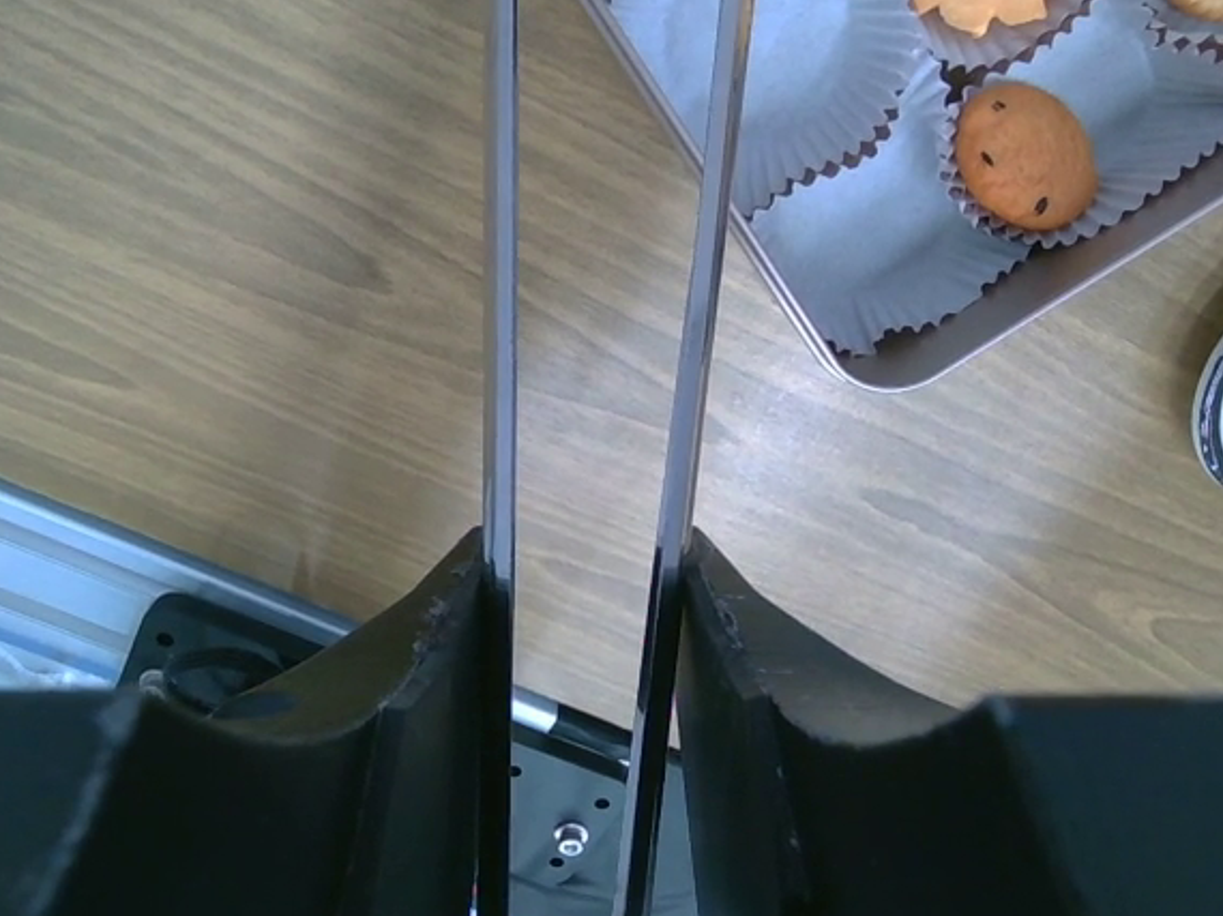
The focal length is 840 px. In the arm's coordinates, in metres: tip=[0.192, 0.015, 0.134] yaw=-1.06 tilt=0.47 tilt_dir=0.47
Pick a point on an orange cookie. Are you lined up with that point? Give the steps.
Orange cookie: at (1024, 153)
Where the gripper would land: (582, 337)
Gap right in the image ≈ 0.118 m
Gap up in the image ≈ 0.057 m
Image right, in the arm's axes = (cos(yaw), sin(yaw)) = (cos(-1.06), sin(-1.06)) = (0.489, -0.872)
Image up, in the arm's axes = (-sin(yaw), cos(yaw)) = (0.872, 0.489)
Move = gap right × image right + gap up × image up = 0.118 × (0.489, -0.872) + 0.057 × (0.872, 0.489) = (0.107, -0.075) m
New position = tip + move = (0.192, 0.015) + (0.107, -0.075) = (0.299, -0.060) m
Distance to move = √(0.107² + (-0.075)²) = 0.131 m
Lined up (within 0.02 m)? 0.131 ≥ 0.02, so no
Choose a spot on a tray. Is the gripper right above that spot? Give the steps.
Tray: at (910, 361)
Where the gripper would land: (582, 337)
Gap right in the image ≈ 0.088 m
Gap up in the image ≈ 0.006 m (measured in the arm's xy plane; from this camera angle, the point appears below the landing spot)
Image right, in the arm's axes = (cos(yaw), sin(yaw)) = (cos(-1.06), sin(-1.06)) = (0.489, -0.872)
Image up, in the arm's axes = (-sin(yaw), cos(yaw)) = (0.872, 0.489)
Move = gap right × image right + gap up × image up = 0.088 × (0.489, -0.872) + 0.006 × (0.872, 0.489) = (0.048, -0.074) m
New position = tip + move = (0.192, 0.015) + (0.048, -0.074) = (0.240, -0.059) m
Distance to move = √(0.048² + (-0.074)²) = 0.088 m
Lined up (within 0.02 m)? 0.088 ≥ 0.02, so no
